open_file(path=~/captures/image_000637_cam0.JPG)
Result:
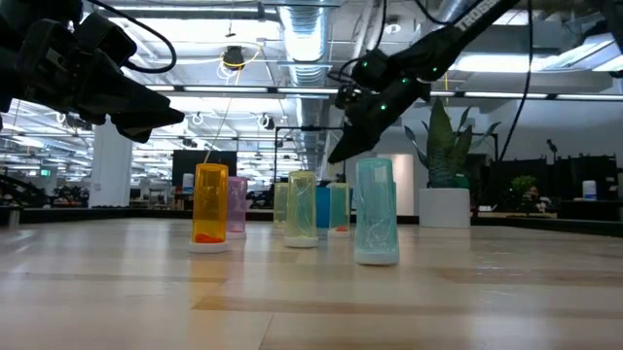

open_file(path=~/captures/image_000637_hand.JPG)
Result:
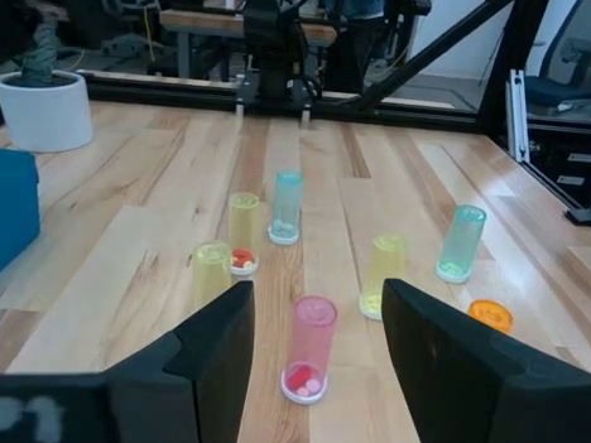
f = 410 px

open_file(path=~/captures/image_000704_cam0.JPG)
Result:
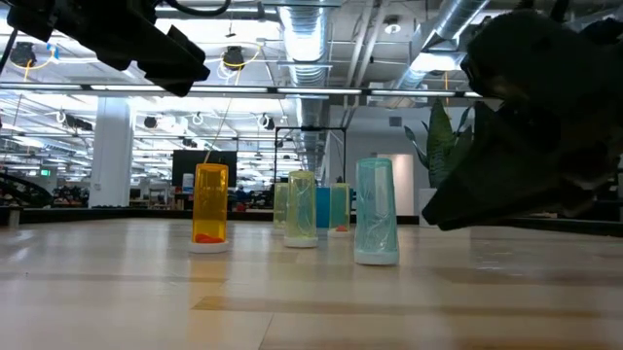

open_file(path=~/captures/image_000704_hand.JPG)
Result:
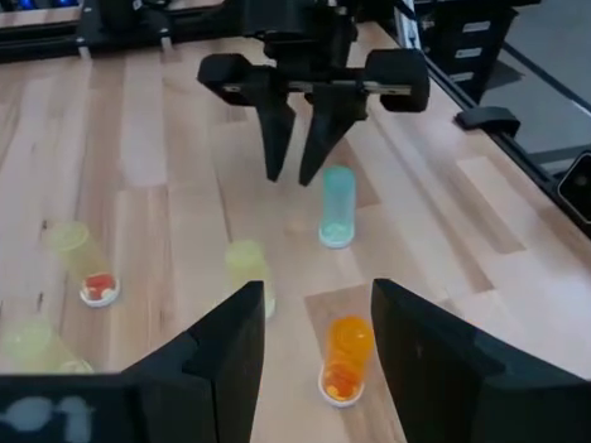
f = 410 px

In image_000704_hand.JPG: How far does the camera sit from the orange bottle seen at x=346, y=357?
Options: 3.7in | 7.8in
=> 7.8in
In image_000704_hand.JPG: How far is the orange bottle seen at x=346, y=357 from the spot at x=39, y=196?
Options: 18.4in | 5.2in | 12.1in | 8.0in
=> 12.1in
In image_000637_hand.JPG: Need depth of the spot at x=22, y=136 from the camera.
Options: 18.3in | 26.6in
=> 18.3in
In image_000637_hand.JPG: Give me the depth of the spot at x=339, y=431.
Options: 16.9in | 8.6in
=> 8.6in
